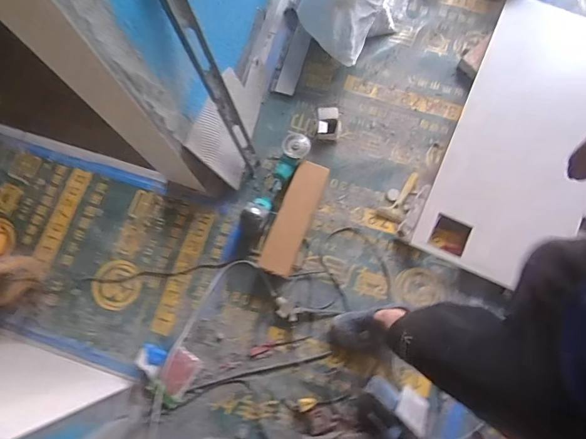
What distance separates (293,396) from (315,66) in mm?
1184

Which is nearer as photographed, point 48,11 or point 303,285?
point 48,11

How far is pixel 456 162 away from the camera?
4.688ft

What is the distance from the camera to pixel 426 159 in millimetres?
1417

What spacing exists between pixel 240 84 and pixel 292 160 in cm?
30.9

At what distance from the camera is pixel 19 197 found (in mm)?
1380

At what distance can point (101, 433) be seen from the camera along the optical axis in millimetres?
1107

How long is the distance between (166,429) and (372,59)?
1.481 metres

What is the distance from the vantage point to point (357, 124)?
1445mm

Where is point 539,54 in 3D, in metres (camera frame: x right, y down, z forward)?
(0.945, -0.633, 1.480)

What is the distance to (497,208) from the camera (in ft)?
4.632

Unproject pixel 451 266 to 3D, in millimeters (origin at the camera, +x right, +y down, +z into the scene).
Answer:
(538, 160, 1313)

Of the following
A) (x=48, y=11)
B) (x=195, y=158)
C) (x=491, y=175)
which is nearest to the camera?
(x=48, y=11)

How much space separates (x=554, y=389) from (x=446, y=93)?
1191 mm

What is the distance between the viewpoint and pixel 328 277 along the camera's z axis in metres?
1.322

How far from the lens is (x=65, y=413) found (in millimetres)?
904

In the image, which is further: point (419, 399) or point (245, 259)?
point (245, 259)

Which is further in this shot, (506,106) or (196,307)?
(506,106)

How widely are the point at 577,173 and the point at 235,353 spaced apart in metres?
1.049

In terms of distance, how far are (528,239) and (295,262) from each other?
2.777 feet

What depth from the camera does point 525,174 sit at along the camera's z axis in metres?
1.407

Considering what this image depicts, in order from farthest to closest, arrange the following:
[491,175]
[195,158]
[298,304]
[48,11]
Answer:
[491,175] → [298,304] → [195,158] → [48,11]

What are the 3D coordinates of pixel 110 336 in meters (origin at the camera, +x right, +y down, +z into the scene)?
(-0.607, 0.390, 1.287)
